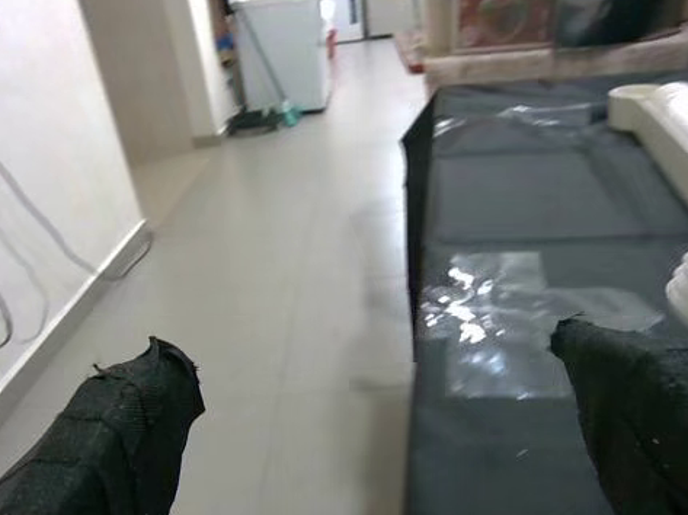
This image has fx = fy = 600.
<question>Report the depth value at the surface at (469, 419).</question>
<answer>approximately 25.4 cm</answer>
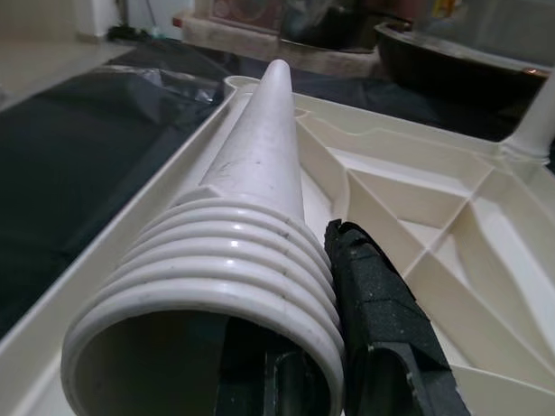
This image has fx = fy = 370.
<question>Report the depth value at the surface at (237, 255).</question>
<answer>approximately 6.1 cm</answer>
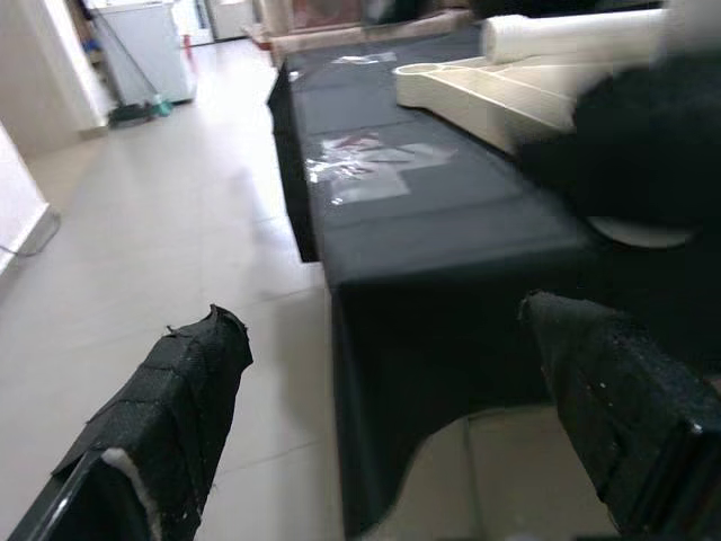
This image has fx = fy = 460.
<question>Report the depth value at the surface at (415, 97).</question>
<answer>approximately 50.5 cm</answer>
